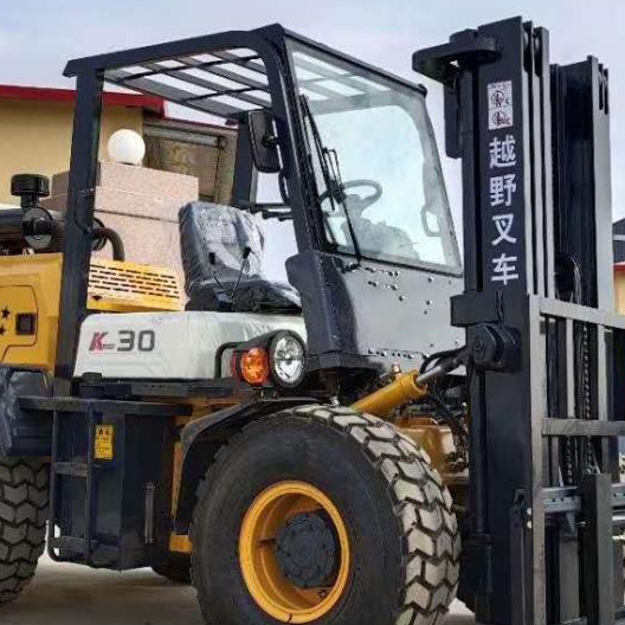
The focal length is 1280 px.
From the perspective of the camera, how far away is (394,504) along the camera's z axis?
4.51 metres

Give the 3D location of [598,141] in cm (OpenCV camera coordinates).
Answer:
(124, -74, 556)

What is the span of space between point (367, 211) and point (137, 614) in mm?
2792

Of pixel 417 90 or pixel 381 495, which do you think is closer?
pixel 381 495

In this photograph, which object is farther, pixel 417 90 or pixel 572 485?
pixel 417 90

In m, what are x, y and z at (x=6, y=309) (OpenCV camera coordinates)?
(-1.60, -0.01, 6.81)

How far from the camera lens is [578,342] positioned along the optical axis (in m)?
5.30

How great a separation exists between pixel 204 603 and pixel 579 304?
77.1 inches

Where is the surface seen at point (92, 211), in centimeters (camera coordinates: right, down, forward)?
(-107, -49, 631)

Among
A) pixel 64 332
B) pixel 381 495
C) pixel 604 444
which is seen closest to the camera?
pixel 381 495

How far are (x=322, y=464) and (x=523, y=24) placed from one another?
195cm

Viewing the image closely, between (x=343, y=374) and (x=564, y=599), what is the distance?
4.34 feet

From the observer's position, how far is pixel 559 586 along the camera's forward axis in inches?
189

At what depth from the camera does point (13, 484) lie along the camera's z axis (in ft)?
21.1

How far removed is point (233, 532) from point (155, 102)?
34.3ft

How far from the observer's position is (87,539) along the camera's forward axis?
5.98m

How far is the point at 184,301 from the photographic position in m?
6.70

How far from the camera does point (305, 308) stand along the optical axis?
532 centimetres

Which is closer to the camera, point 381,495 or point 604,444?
point 381,495

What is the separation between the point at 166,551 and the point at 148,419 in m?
0.64

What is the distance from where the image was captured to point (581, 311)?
16.7ft

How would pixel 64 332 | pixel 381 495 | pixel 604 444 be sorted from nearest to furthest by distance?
pixel 381 495 < pixel 604 444 < pixel 64 332

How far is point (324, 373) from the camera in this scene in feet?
17.8
